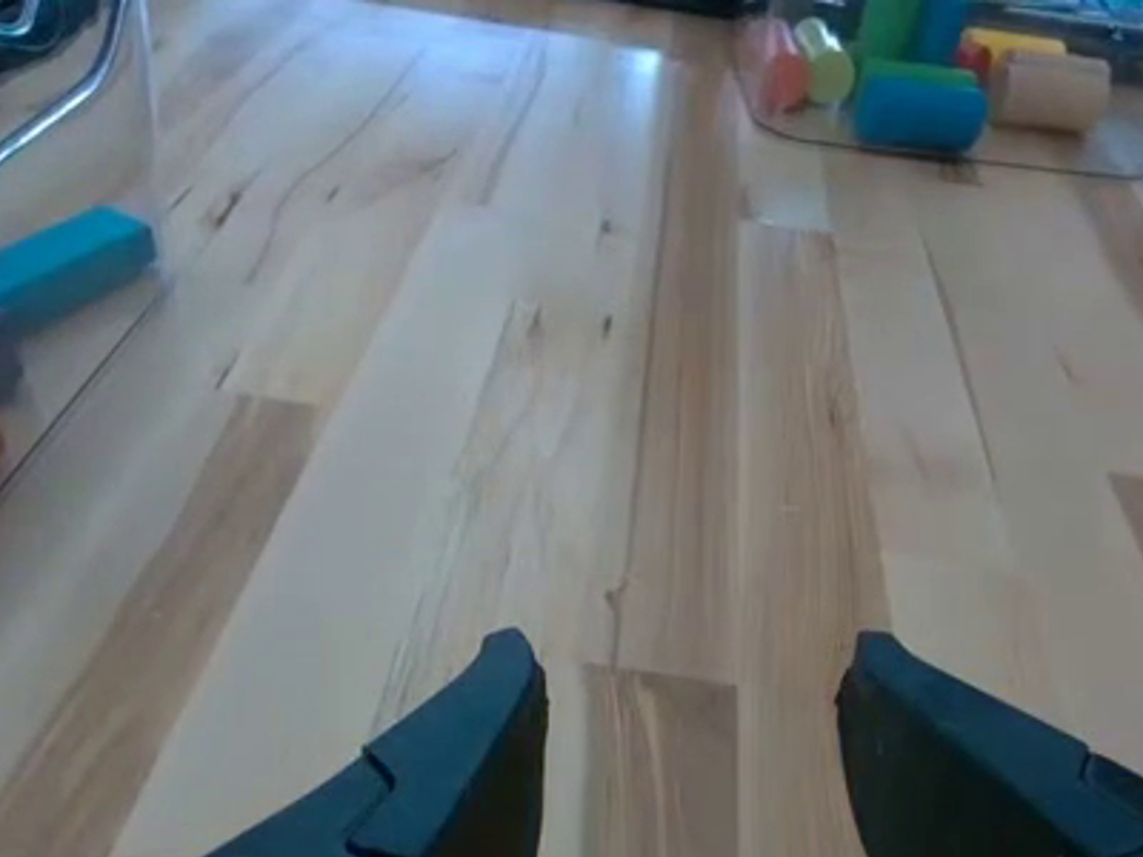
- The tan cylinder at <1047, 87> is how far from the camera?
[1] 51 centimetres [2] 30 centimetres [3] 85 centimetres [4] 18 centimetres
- [1] 51 centimetres
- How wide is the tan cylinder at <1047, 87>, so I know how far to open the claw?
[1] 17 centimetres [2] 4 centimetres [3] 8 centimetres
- [2] 4 centimetres
